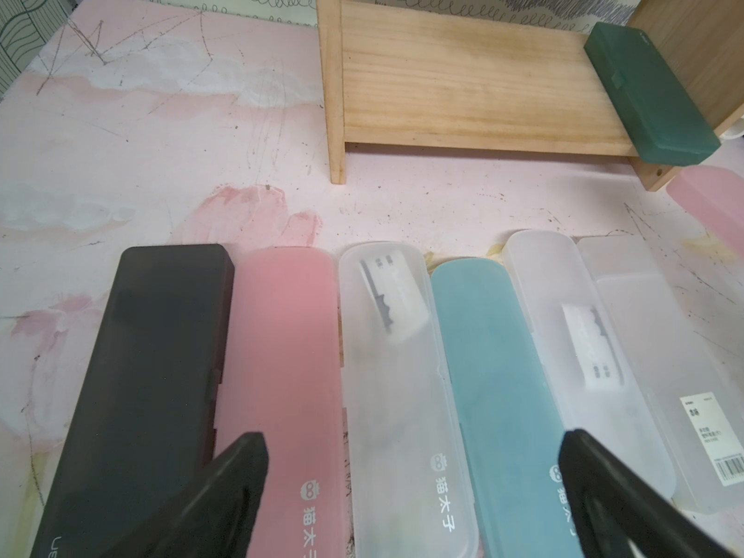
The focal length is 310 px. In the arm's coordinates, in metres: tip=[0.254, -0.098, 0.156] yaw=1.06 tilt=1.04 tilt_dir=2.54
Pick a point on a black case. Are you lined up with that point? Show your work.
Black case: pixel (138, 446)
Spot straight below the gripper: (385, 467)
Error right in the picture ≈ -0.141 m
Error up in the picture ≈ 0.009 m
Picture right, in the arm's axes = (cos(yaw), sin(yaw)) = (cos(1.06), sin(1.06)) = (0.489, 0.872)
Picture up, in the arm's axes = (-sin(yaw), cos(yaw)) = (-0.872, 0.489)
Move = error right × picture right + error up × picture up = -0.141 × (0.489, 0.872) + 0.009 × (-0.872, 0.489) = (-0.077, -0.119) m
Target = tip + move = (0.254, -0.098) + (-0.077, -0.119) = (0.177, -0.217) m
Length of the move = √((-0.077)² + (-0.119)²) = 0.142 m
Lined up (within 0.02 m)? 0.142 ≥ 0.02, so no
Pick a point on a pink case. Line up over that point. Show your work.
Pink case: pixel (281, 382)
Spot straight below the gripper: (385, 467)
Error right in the picture ≈ -0.072 m
Error up in the picture ≈ 0.046 m
Picture right, in the arm's axes = (cos(yaw), sin(yaw)) = (cos(1.06), sin(1.06)) = (0.489, 0.872)
Picture up, in the arm's axes = (-sin(yaw), cos(yaw)) = (-0.872, 0.489)
Move = error right × picture right + error up × picture up = -0.072 × (0.489, 0.872) + 0.046 × (-0.872, 0.489) = (-0.075, -0.040) m
Target = tip + move = (0.254, -0.098) + (-0.075, -0.040) = (0.179, -0.138) m
Length of the move = √((-0.075)² + (-0.040)²) = 0.085 m
Lined up before the move (within 0.02 m)? 0.085 ≥ 0.02, so no
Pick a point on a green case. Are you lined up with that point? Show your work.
Green case: pixel (668, 130)
Spot straight below the gripper: (385, 467)
Error right in the picture ≈ 0.257 m
Error up in the picture ≈ 0.260 m
Picture right, in the arm's axes = (cos(yaw), sin(yaw)) = (cos(1.06), sin(1.06)) = (0.489, 0.872)
Picture up, in the arm's axes = (-sin(yaw), cos(yaw)) = (-0.872, 0.489)
Move = error right × picture right + error up × picture up = 0.257 × (0.489, 0.872) + 0.260 × (-0.872, 0.489) = (-0.101, 0.351) m
Target = tip + move = (0.254, -0.098) + (-0.101, 0.351) = (0.153, 0.253) m
Length of the move = √((-0.101)² + 0.351²) = 0.365 m
Lined up (within 0.02 m)? 0.365 ≥ 0.02, so no
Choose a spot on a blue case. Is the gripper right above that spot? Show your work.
Blue case: pixel (510, 425)
Spot straight below the gripper: (385, 467)
Error right in the picture ≈ 0.089 m
Error up in the picture ≈ 0.025 m
Picture right, in the arm's axes = (cos(yaw), sin(yaw)) = (cos(1.06), sin(1.06)) = (0.489, 0.872)
Picture up, in the arm's axes = (-sin(yaw), cos(yaw)) = (-0.872, 0.489)
Move = error right × picture right + error up × picture up = 0.089 × (0.489, 0.872) + 0.025 × (-0.872, 0.489) = (0.022, 0.090) m
Target = tip + move = (0.254, -0.098) + (0.022, 0.090) = (0.276, -0.008) m
Length of the move = √(0.022² + 0.090²) = 0.093 m
Lined up (within 0.02 m)? 0.093 ≥ 0.02, so no
